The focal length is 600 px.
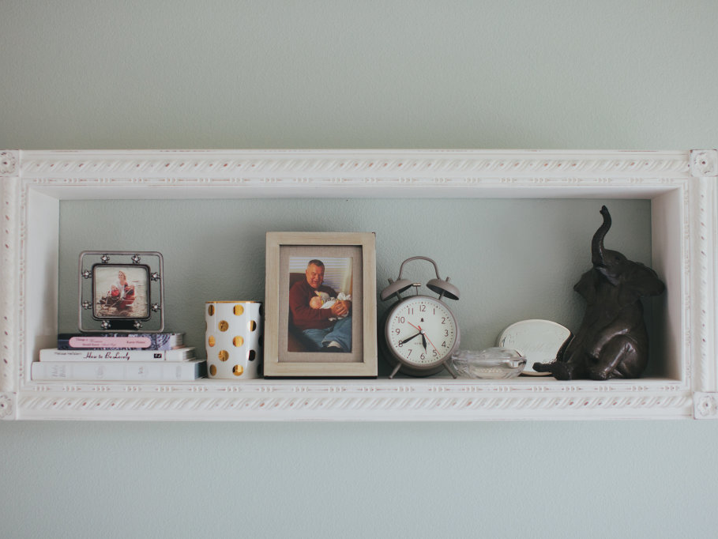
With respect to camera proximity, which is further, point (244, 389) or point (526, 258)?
point (526, 258)

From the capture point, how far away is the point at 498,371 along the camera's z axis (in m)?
1.21

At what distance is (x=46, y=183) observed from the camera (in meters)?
1.19

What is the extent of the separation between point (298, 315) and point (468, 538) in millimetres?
631

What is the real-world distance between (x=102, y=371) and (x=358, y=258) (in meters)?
0.56

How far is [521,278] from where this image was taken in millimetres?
1354

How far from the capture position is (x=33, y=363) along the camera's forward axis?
119cm

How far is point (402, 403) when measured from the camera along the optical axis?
45.3 inches

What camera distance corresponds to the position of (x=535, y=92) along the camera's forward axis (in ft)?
4.52

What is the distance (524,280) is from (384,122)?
18.9 inches

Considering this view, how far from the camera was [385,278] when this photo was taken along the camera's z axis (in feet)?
4.39

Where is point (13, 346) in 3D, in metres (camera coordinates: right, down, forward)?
(-0.67, 0.15, 1.16)

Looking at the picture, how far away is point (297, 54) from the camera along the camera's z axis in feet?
4.50

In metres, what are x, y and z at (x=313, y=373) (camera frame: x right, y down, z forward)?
(-0.09, 0.21, 1.18)

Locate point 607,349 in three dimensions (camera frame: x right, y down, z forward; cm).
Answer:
(50, 16, 122)

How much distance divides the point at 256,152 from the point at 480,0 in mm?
649

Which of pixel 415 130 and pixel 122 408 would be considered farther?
pixel 415 130

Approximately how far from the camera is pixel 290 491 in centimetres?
133

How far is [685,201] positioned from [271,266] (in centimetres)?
84

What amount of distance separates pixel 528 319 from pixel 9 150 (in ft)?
3.75

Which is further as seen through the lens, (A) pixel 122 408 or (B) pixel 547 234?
(B) pixel 547 234
